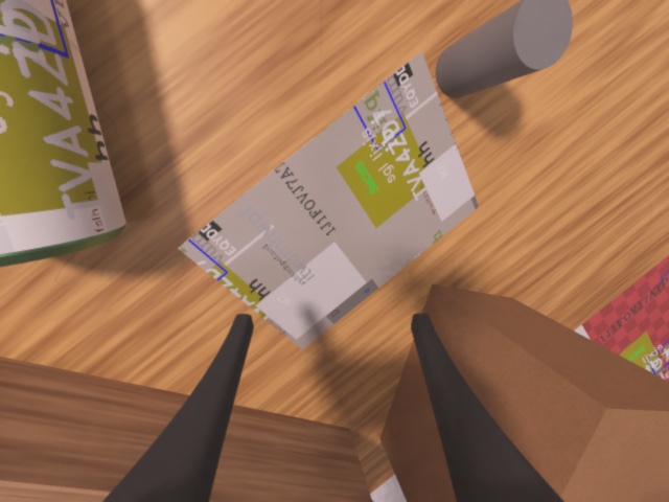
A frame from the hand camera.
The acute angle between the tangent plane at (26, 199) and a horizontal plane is 40 deg.
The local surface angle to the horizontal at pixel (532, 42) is 0 deg.
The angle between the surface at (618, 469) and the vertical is 90 deg.
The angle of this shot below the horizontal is 70 deg.
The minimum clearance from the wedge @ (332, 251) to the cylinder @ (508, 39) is 1.3 centimetres.
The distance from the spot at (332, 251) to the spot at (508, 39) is 12.6 centimetres.
